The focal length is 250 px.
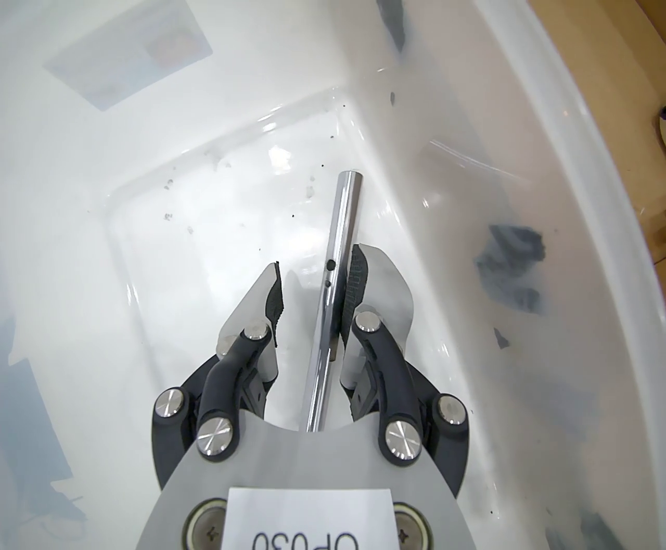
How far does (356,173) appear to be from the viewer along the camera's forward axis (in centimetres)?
13.6

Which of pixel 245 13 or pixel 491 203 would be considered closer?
pixel 491 203

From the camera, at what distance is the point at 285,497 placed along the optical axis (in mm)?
50

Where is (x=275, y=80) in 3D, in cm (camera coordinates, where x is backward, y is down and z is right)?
(-15.0, -11.5, -2.5)

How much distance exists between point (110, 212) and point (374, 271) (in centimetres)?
17.7

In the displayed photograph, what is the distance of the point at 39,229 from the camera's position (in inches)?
6.91

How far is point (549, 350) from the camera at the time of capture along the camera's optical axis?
69 mm

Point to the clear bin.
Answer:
(521,105)

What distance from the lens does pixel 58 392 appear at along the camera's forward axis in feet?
0.56

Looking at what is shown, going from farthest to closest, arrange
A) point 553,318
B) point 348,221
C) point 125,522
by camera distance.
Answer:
point 125,522
point 348,221
point 553,318

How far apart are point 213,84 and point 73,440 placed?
25.9 cm

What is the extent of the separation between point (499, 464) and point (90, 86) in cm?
35.7

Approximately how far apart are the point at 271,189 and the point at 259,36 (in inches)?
3.97

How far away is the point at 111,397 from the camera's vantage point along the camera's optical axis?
0.536ft

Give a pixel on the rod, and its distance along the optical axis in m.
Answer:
(345,208), 0.136 m

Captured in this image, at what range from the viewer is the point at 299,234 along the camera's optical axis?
147 mm

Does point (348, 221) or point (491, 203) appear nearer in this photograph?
point (491, 203)

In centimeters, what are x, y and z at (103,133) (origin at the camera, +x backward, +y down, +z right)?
(-16.9, -9.4, -14.5)

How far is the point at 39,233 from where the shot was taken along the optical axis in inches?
6.91
